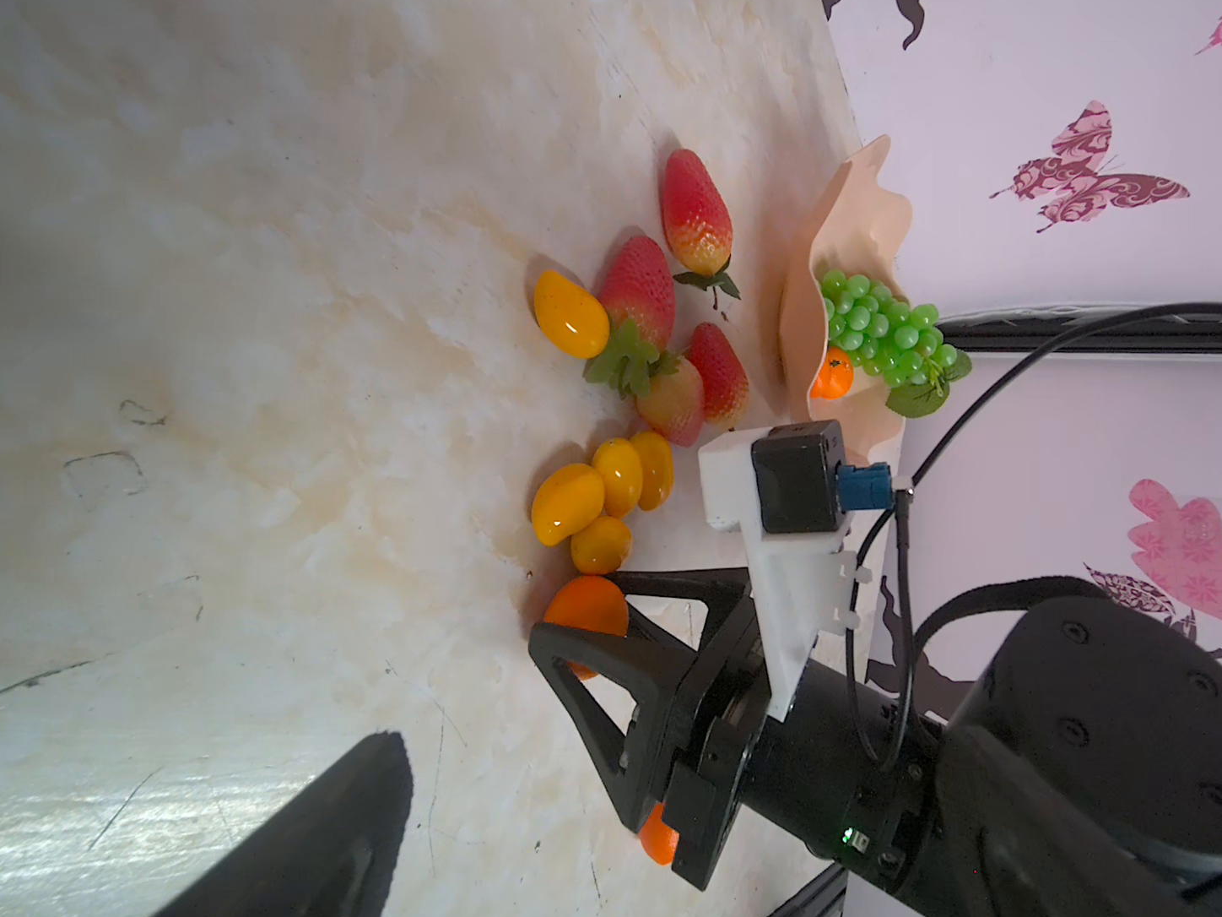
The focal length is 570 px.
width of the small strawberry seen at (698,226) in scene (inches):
1.4
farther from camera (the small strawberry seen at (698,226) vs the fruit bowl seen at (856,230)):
fruit bowl
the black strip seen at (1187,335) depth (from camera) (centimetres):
78.3
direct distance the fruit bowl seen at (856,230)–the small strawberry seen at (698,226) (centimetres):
25.8
